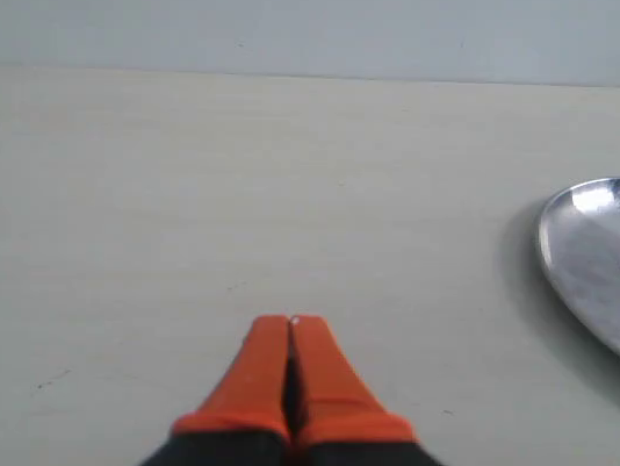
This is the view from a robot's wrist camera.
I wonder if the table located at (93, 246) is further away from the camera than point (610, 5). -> no
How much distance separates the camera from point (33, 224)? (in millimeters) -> approximately 384 mm
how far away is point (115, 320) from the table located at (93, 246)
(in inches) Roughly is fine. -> approximately 3 in
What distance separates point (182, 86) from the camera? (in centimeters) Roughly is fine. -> approximately 57 cm
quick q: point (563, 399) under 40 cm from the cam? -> yes
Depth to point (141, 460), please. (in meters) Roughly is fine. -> approximately 0.26 m
